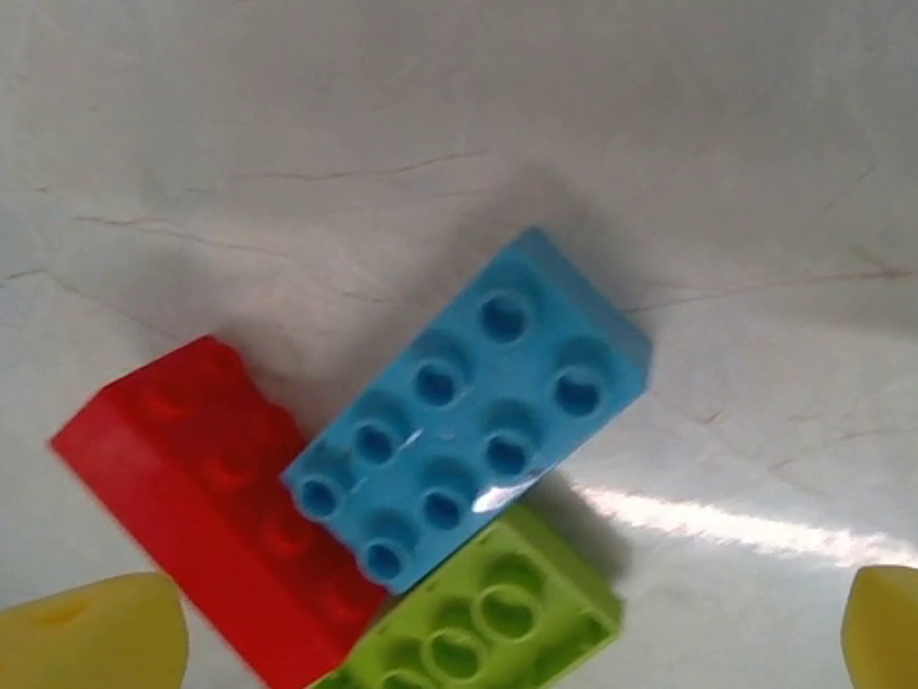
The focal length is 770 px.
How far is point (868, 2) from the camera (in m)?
0.114
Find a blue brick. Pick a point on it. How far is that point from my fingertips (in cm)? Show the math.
Where the fingertips would meet: at (510, 610), depth ~ 9.3 cm
Blue brick: at (522, 368), depth ~ 12.3 cm
Ahead = object depth - fingertip depth = 12.3 - 9.3 = 3.0 cm
Right of the fingertips ~ 0.2 cm
Down from the fingertips ~ -2.8 cm
Total distance = sqrt(ahead**2 + right**2 + down**2) = sqrt(3.0**2 + 0.2**2 + (-2.8)**2) = 4.1 cm
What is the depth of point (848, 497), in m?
0.136
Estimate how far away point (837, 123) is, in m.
0.119
